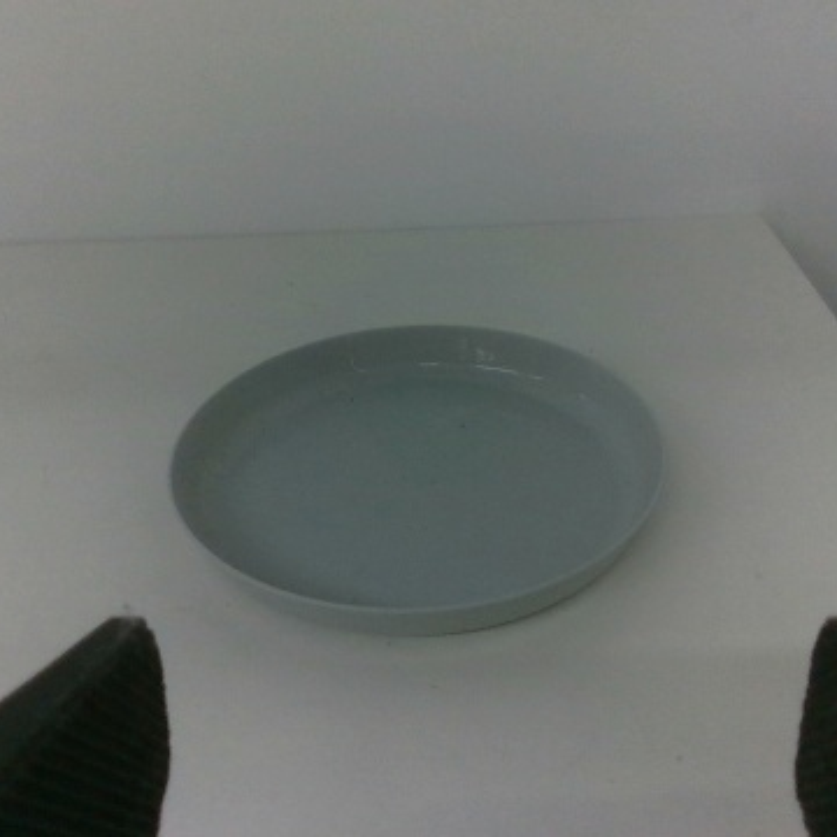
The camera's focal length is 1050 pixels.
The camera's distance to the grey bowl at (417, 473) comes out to 16 inches.
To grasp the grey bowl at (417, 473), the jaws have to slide left.
